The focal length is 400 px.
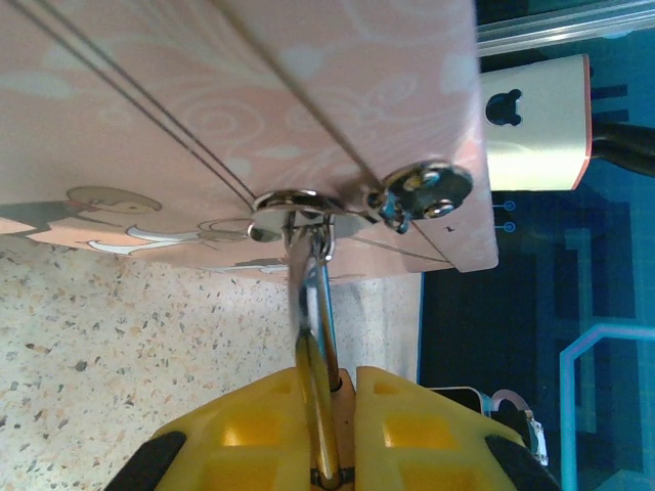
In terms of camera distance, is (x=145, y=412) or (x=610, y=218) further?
(x=610, y=218)

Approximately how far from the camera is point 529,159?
0.443 meters

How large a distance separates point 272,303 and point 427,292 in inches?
20.11

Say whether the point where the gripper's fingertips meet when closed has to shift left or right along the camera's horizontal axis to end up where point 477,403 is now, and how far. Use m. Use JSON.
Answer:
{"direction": "right", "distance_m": 0.071}

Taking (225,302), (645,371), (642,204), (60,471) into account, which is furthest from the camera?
(642,204)

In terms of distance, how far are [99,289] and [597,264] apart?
670 mm

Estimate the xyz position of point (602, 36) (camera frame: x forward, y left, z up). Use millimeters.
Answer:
(650, -453, 344)

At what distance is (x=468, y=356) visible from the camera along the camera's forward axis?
641 mm

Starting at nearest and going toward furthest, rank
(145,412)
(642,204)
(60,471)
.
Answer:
(60,471), (145,412), (642,204)

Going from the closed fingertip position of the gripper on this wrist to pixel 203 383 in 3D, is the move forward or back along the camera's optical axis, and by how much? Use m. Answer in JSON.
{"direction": "forward", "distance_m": 0.077}

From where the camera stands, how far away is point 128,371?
136mm

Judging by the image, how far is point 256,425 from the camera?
0.229ft

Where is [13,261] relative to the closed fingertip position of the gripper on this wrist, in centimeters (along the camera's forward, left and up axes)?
(1.0, 8.4, 3.0)

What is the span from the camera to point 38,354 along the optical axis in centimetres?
10.9

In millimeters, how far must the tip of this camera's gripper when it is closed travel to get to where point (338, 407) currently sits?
17

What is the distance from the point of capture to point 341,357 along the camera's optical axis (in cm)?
31.5

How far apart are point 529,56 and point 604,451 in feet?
2.093

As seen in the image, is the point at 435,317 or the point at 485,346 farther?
the point at 435,317

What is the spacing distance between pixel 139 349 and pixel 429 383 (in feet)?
1.962

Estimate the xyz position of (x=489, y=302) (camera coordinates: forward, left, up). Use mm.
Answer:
(644, -263, -93)

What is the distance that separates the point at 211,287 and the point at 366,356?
0.777 ft

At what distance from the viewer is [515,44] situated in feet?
2.273

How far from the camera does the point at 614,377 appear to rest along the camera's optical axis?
559 millimetres

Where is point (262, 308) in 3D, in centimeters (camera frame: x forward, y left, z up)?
(21.3, 3.5, -3.4)

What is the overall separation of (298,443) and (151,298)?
0.102 m

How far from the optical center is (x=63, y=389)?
0.116m

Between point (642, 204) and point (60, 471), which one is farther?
point (642, 204)
